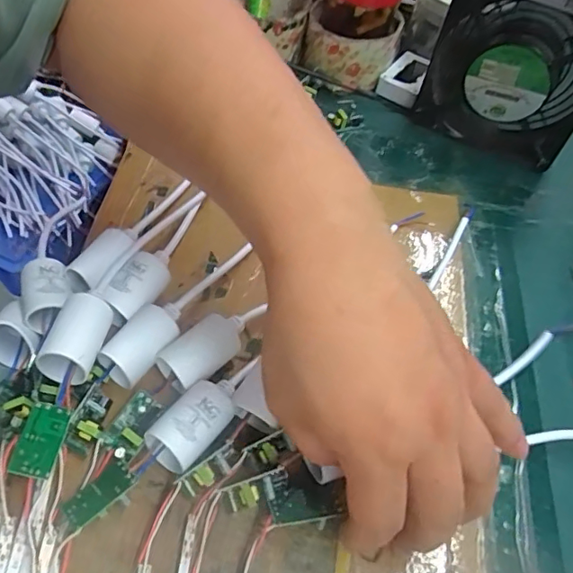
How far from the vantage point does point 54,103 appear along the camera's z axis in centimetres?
77.8

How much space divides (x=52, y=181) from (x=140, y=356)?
55.8 cm

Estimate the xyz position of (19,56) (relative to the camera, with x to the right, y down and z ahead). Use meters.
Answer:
(-0.137, -0.118, 0.270)

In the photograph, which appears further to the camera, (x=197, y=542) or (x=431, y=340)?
(x=197, y=542)

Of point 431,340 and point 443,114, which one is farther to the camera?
point 443,114

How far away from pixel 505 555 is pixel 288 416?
146mm

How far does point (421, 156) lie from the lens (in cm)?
45.2

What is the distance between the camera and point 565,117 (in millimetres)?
441

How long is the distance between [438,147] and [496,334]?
0.18 m

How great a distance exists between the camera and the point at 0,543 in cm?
24.6

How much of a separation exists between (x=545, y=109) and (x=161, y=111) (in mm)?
345

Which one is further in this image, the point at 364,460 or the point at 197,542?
the point at 197,542

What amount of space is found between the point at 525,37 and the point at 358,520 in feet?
1.14

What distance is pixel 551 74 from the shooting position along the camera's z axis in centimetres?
40.1

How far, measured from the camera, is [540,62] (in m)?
0.40

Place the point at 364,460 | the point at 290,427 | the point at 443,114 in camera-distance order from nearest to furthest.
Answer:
the point at 364,460
the point at 290,427
the point at 443,114

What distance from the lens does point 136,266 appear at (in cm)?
32.2

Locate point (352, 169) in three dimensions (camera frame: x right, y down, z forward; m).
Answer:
(0.027, -0.048, 0.224)

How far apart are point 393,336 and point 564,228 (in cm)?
27.3

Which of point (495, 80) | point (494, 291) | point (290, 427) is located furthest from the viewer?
point (495, 80)

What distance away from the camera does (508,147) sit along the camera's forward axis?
460 mm

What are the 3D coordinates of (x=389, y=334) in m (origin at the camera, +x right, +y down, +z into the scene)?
(0.038, 0.018, 0.204)

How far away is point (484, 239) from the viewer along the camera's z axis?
0.41 metres
